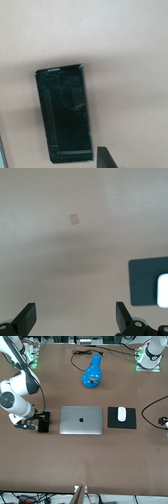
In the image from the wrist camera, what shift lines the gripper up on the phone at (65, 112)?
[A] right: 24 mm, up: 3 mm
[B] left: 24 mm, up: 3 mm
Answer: A
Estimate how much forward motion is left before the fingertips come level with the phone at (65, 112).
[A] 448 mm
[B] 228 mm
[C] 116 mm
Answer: C
